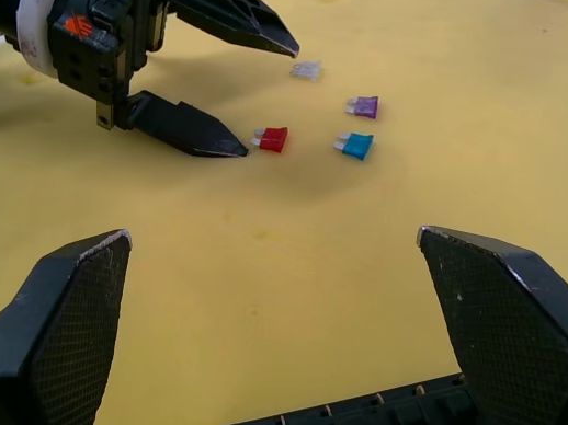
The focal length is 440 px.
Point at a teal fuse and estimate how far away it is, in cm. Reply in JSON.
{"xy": [358, 146], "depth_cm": 23.5}
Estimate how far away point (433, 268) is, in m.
0.100
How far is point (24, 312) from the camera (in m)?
0.064
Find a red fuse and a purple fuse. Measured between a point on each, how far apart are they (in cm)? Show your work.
Red fuse: at (270, 139), depth ≈ 24.0 cm
Purple fuse: at (364, 106), depth ≈ 26.2 cm
Gap across the image ≈ 6.3 cm
Depth gap = 26.2 - 24.0 = 2.2 cm
Total distance = √(gap across the image² + depth gap²) = √(6.3² + 2.2²) = 6.7 cm
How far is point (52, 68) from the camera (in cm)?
21.3
